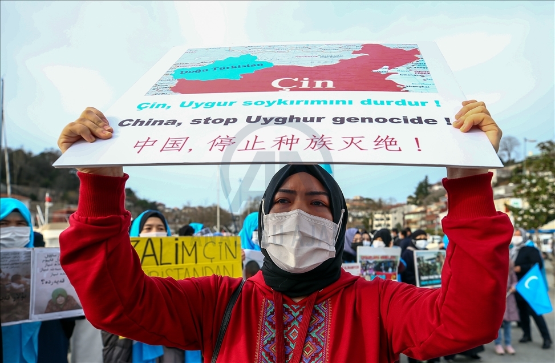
Would you say the white face mask at (299, 240) is wider than 80 mm? Return a boolean.
true
Verify: width of the red sleeve cuff at (470, 196) > 30 mm? Return a boolean.
true
Of the red sleeve cuff at (470, 196) and the white face mask at (299, 240), which sits deeper in the scene?
the white face mask
